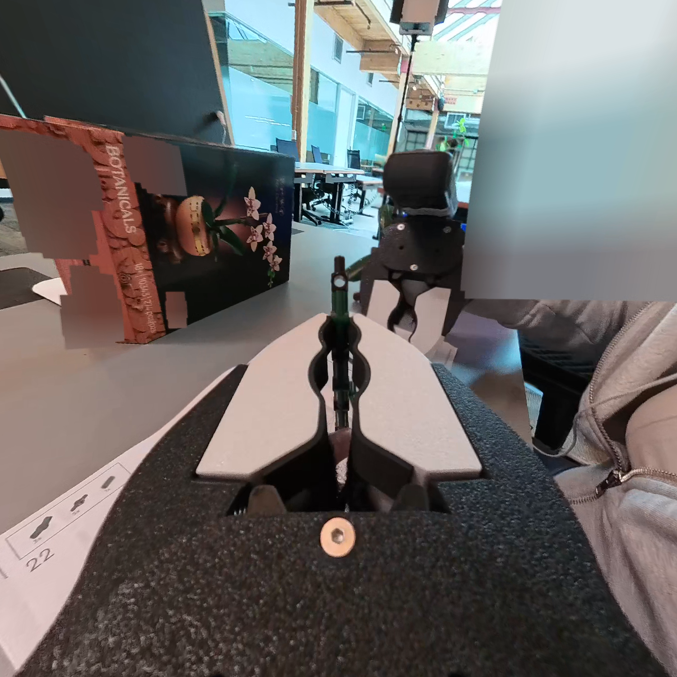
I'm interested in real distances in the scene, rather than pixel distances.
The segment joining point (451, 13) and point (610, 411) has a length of 269 in.
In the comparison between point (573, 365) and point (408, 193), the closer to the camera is point (408, 193).
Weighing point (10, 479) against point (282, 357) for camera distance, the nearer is point (282, 357).
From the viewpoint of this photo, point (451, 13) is 176 in away.
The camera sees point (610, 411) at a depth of 9 in.
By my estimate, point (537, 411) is 53 in from the camera.
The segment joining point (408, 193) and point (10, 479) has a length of 12 in.
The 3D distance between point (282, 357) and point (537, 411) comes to 63 in.
